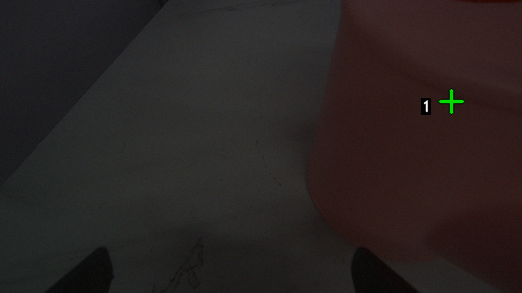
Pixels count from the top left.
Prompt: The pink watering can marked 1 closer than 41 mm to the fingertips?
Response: No.

